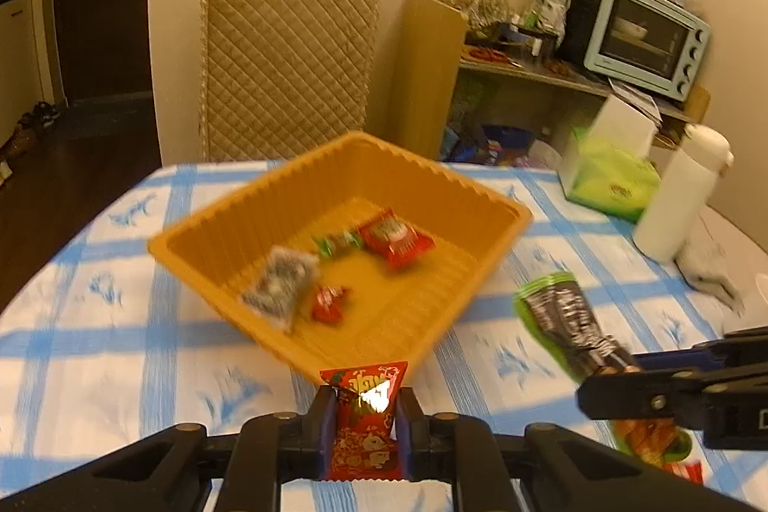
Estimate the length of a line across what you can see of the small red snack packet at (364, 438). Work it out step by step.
Physical size ≈ 3.9 cm
Opposite edges: (364, 366), (365, 479)
Size in the image = √((365 - 364)² + (479 - 366)²) = 113 px
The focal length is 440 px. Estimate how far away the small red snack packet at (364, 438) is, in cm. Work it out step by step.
Distance from the camera = focal length · physical size / size in the image = 440 · 3.9 / 113 = 15.2 cm
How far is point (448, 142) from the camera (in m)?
1.065
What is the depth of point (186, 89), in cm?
113.5
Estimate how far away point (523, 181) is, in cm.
57.6
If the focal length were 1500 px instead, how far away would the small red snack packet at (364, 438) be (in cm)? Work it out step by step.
Distance from the camera = focal length · physical size / size in the image = 1500 · 3.9 / 113 = 51.8 cm
